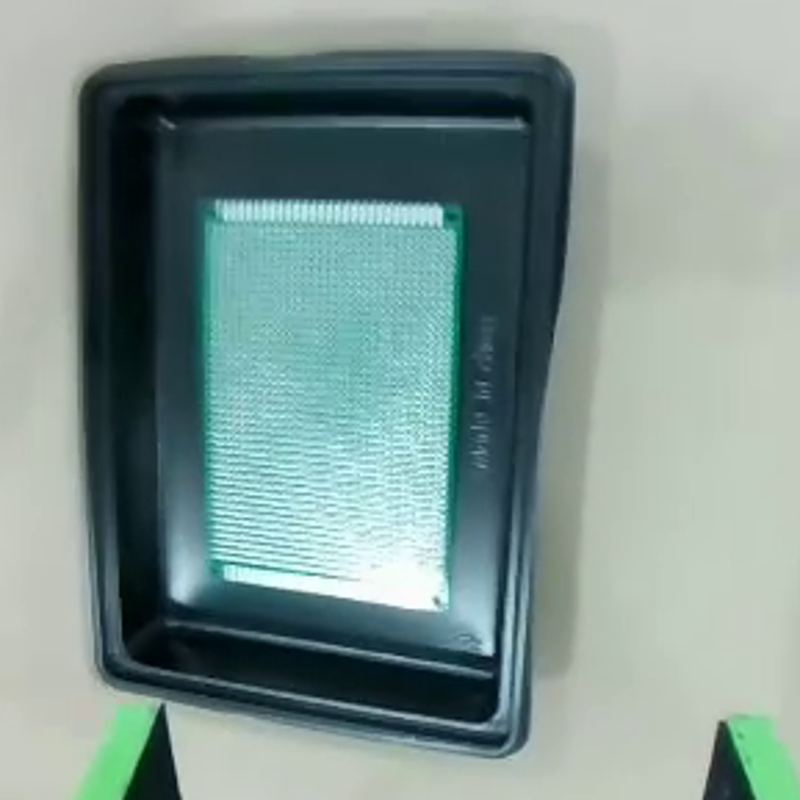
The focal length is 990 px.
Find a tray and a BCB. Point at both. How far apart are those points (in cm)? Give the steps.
Tray: pixel (330, 76), depth: about 24.6 cm
BCB: pixel (330, 400), depth: about 29.2 cm
Offset across the image: about 8.3 cm
Depth offset = 29.2 - 24.6 = 4.6 cm
Total distance = sqrt(offset across the image^2 + depth offset^2) = sqrt(8.3^2 + 4.6^2) = 9.5 cm
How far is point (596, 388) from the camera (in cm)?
27.4
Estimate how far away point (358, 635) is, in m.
0.307
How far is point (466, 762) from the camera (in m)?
0.309
